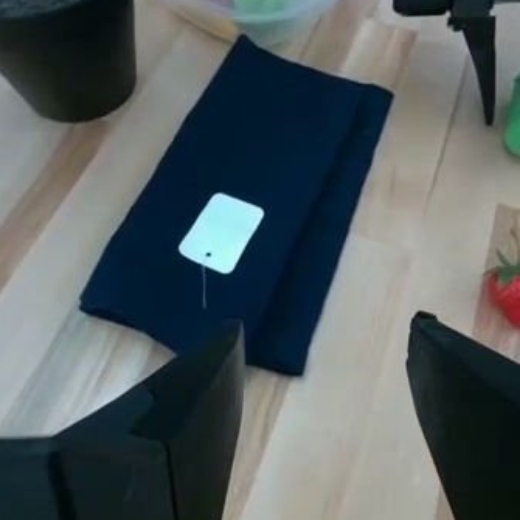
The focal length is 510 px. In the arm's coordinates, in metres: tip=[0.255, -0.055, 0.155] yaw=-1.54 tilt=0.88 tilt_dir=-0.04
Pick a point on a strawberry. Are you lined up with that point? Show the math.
Strawberry: pixel (517, 283)
Where the gripper would land if lowered vertically: (272, 457)
Error right in the picture: about 0.131 m
Error up in the picture: about 0.083 m
Picture right, in the arm's axes = (cos(yaw), sin(yaw)) = (cos(-1.54), sin(-1.54)) = (0.031, -1.000)
Picture up, in the arm's axes = (-sin(yaw), cos(yaw)) = (1.000, 0.031)
Move = error right * picture right + error up * picture up = 0.131 * (0.031, -1.000) + 0.083 * (1.000, 0.031) = (0.087, -0.128) m
Goal = tip + move = (0.255, -0.055) + (0.087, -0.128) = (0.342, -0.183) m
Length of the move = sqrt(0.087^2 + (-0.128)^2) = 0.155 m
Lined up (within 0.02 m)? 0.155 >= 0.02, so no
